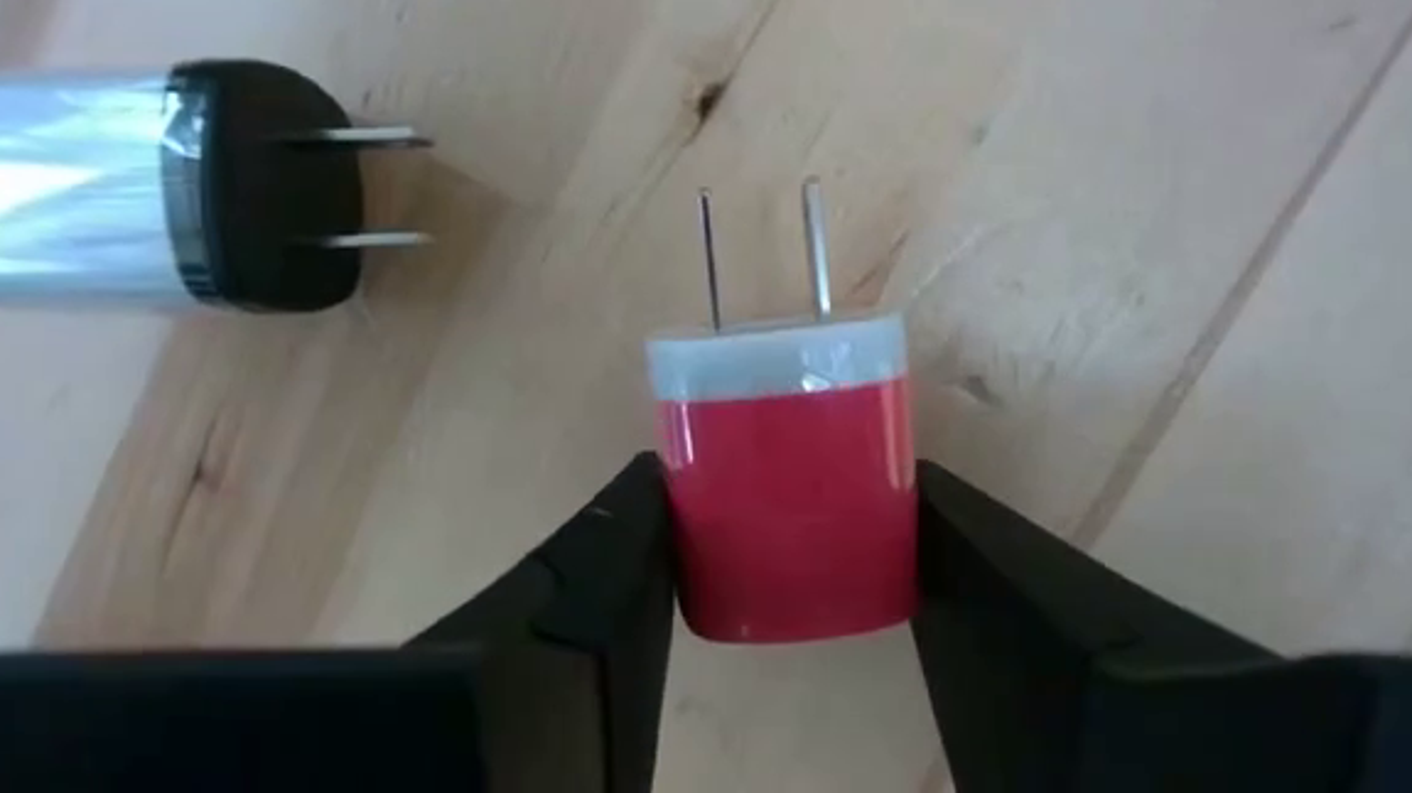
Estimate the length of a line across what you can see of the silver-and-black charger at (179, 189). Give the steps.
Physical size ≈ 2.8 cm
Opposite edges: (177, 308), (182, 63)
Size in the image = sqrt((182 - 177)^2 + (308 - 63)^2) = 245 px
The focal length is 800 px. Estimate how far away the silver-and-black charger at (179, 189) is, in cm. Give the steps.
Distance from the camera = focal length * physical size / size in the image = 800 * 2.8 / 245 = 9.1 cm
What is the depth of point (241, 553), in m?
0.120
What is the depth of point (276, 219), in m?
0.095
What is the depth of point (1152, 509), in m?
0.110
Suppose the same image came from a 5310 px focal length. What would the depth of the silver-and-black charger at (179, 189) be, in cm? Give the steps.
Distance from the camera = focal length * physical size / size in the image = 5310 * 2.8 / 245 = 60.7 cm
